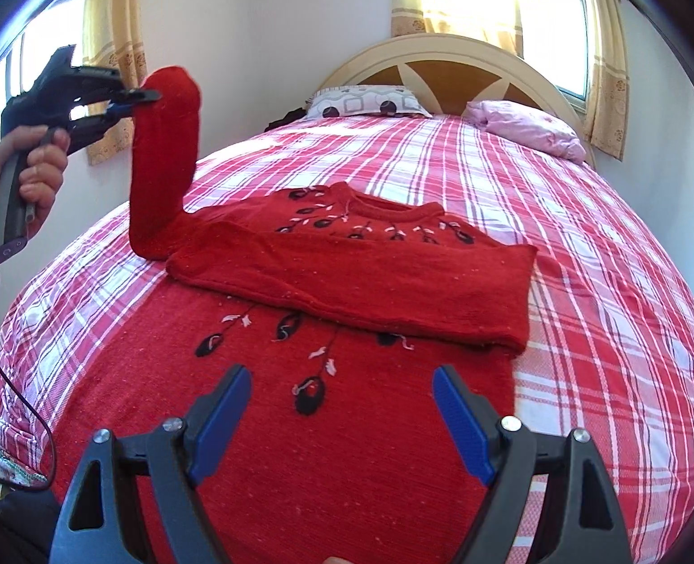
Query: distance from camera to the surface at x=188, y=379?
Result: approx. 179 millimetres
Query: How do the surface at x=209, y=366 and the surface at x=536, y=312 compare, which is closer to the camera?
Result: the surface at x=209, y=366
Query: Need the camera-distance difference: the surface at x=341, y=62 minus the surface at x=223, y=310.
Result: approx. 1136 millimetres
Query: Estimate the distance from the camera to the surface at x=380, y=284.
Result: approx. 242 millimetres
